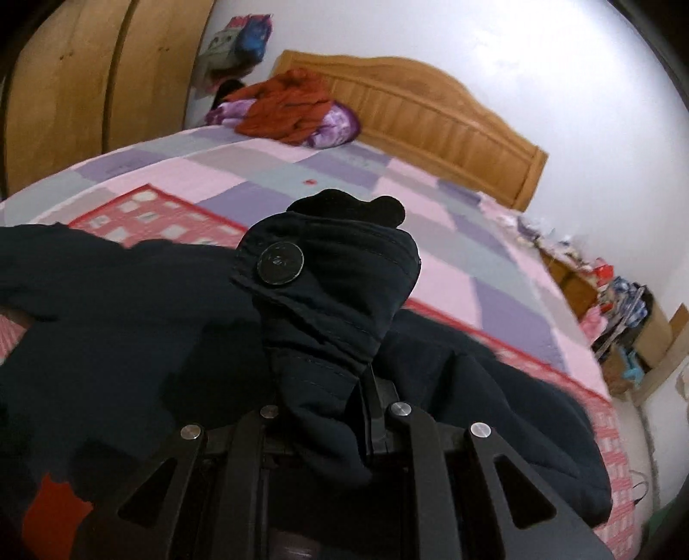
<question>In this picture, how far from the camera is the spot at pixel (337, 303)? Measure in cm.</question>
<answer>approx. 8.0 cm</answer>
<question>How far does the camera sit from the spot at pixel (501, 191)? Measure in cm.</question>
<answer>approx. 153.6 cm</answer>
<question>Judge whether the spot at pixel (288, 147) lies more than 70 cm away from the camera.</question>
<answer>yes</answer>
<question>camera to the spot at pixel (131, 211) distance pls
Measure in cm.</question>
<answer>approx. 40.2 cm</answer>
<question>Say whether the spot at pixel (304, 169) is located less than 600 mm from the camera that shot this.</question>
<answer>no</answer>
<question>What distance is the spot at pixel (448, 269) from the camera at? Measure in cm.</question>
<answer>approx. 58.3 cm</answer>
